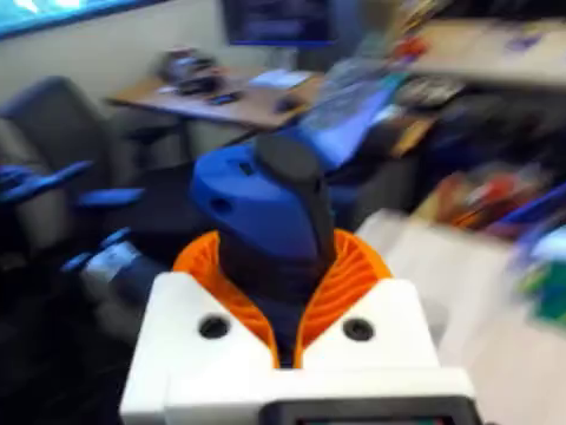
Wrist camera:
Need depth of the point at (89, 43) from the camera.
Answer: ~221.8 cm.
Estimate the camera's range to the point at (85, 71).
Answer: ~222.2 cm.
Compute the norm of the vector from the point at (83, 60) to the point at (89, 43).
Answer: ~10.2 cm.
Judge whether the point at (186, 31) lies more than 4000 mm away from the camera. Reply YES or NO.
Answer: NO.
